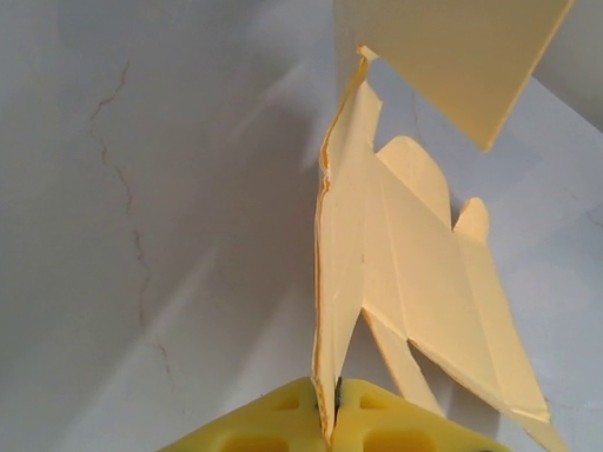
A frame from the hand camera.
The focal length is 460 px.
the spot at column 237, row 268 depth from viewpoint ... 27.0 cm
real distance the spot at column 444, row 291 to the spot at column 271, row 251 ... 11.0 cm
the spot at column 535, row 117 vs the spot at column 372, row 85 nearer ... the spot at column 372, row 85
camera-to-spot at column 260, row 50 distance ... 38.3 cm
